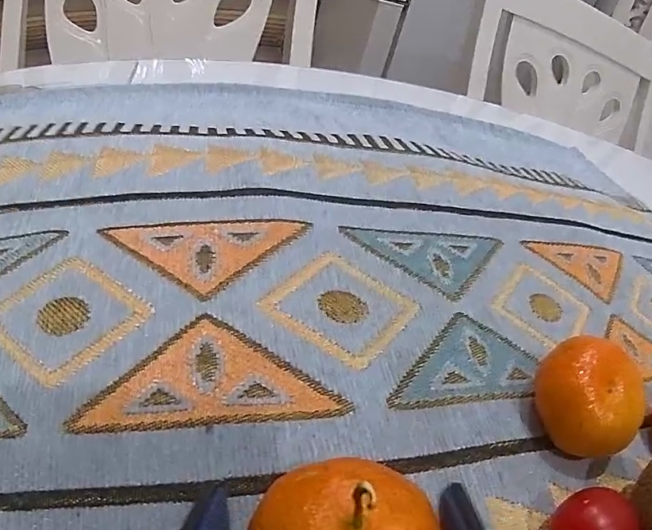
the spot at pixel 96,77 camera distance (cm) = 35.4
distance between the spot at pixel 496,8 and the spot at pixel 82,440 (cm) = 63.8
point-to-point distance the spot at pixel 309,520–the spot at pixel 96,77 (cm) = 38.7
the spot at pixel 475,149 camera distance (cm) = 35.6
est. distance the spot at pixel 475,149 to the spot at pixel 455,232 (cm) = 14.6
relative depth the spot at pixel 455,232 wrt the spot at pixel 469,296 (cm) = 3.4
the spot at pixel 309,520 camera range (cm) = 8.9
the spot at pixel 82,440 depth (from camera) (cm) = 12.0
